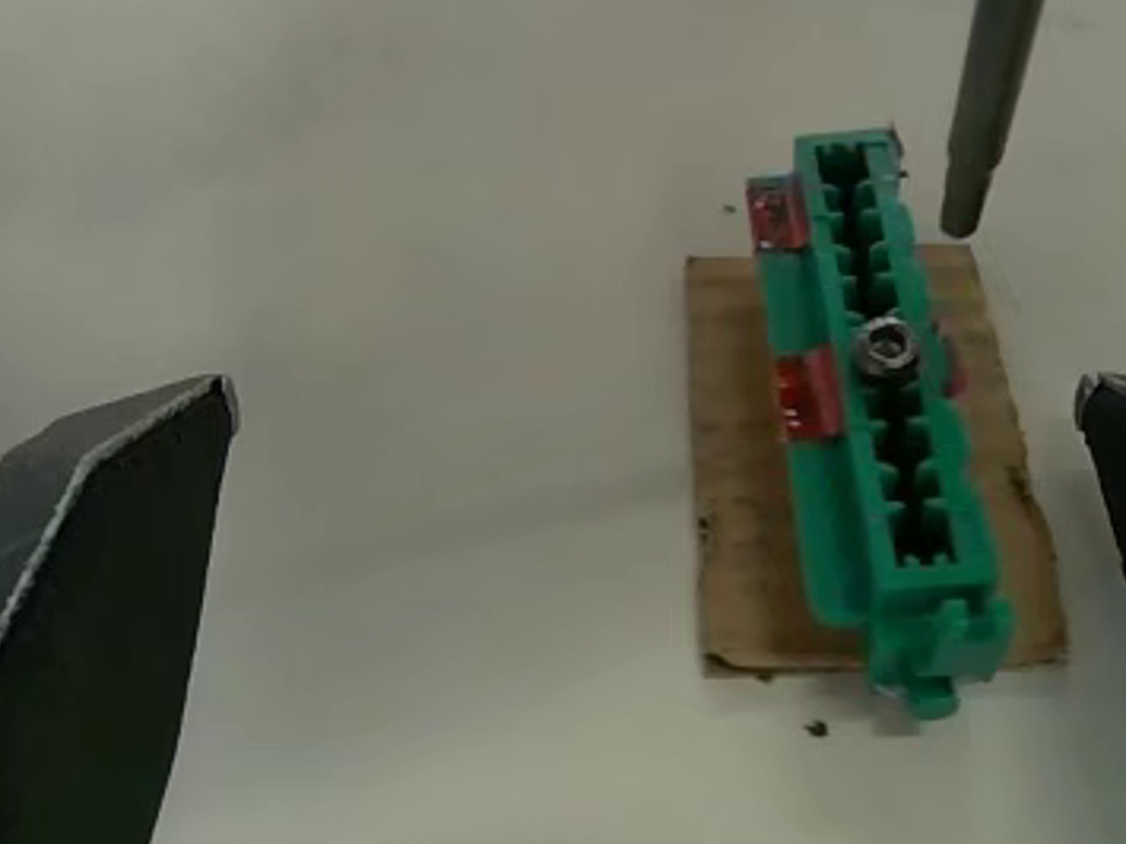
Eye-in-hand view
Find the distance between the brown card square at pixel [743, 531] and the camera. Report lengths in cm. I'd say 9.8 cm.
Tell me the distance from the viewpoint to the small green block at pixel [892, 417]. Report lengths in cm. About 9.2 cm from the camera.
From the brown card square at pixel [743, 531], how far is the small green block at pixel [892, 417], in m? Roughly 0.015 m.
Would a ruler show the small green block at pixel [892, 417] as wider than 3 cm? nope
